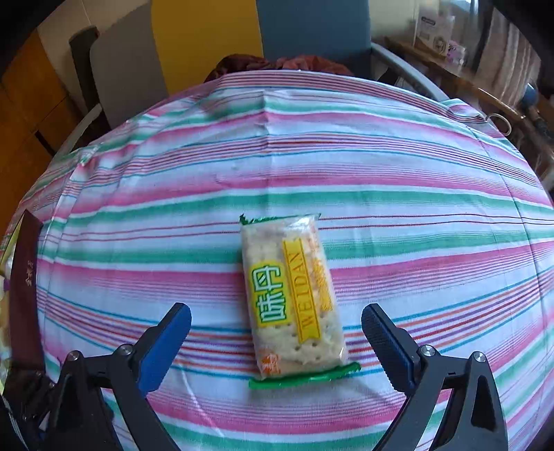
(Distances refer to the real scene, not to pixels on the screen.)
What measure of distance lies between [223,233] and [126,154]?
0.213 meters

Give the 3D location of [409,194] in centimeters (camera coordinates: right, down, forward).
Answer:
(11.9, -4.3, 16.0)

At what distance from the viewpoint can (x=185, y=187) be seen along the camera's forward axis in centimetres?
18.3

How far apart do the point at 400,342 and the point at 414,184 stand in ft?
0.512

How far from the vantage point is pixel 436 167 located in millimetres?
172

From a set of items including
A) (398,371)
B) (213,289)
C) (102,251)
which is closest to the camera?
(398,371)

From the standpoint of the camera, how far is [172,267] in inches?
5.89

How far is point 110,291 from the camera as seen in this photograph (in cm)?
14.3

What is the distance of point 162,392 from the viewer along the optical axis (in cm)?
10.8

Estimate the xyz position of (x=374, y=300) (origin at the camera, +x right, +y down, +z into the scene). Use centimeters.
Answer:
(6.6, 3.8, 12.7)

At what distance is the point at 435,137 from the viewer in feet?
0.632

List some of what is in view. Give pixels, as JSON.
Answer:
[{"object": "dark maroon box", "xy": [24, 295]}, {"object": "clear cracker packet", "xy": [291, 295]}]

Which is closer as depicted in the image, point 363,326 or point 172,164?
point 363,326

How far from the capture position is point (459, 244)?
0.440ft

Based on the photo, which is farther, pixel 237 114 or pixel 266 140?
pixel 237 114

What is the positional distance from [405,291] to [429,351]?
72mm

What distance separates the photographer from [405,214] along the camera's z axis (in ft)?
0.498

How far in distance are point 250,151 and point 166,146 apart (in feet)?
0.370
